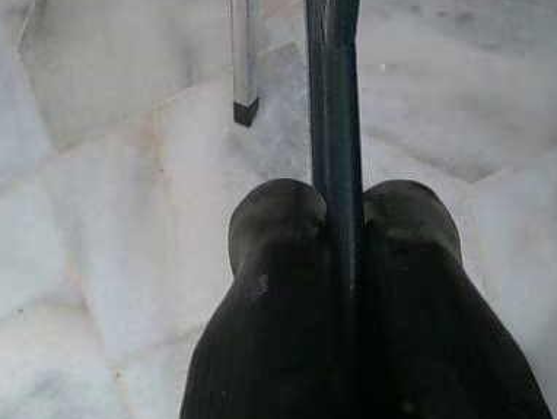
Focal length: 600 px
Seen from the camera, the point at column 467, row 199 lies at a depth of 64.4 centimetres.
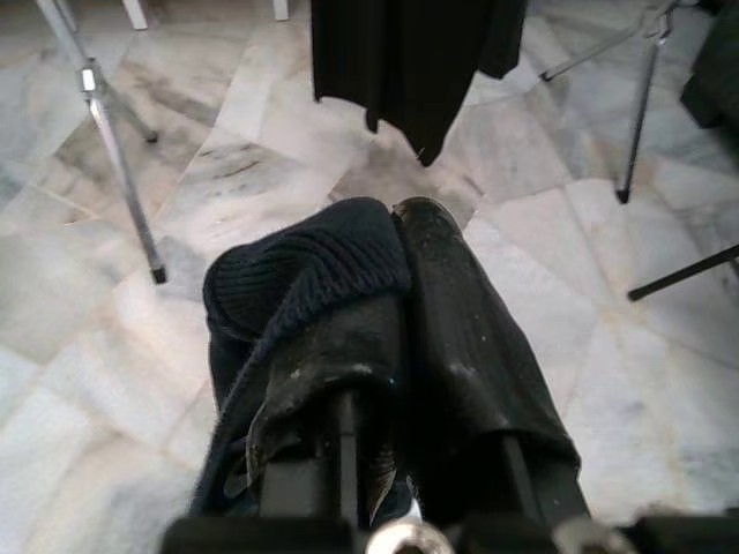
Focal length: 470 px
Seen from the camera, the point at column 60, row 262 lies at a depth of 95.7 centimetres.
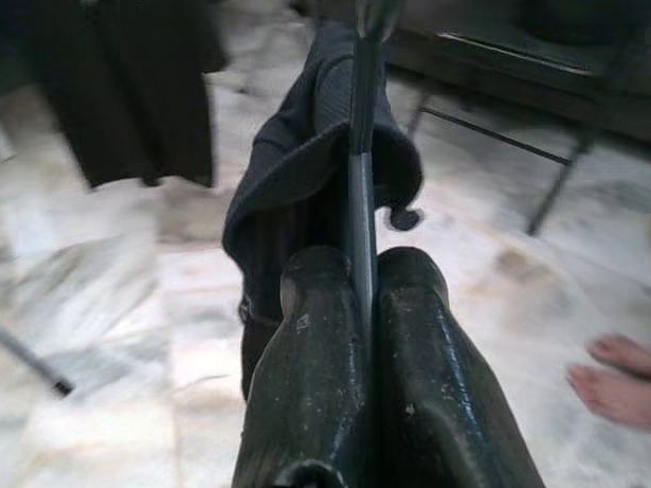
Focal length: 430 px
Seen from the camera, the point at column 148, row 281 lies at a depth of 102.0 centimetres.
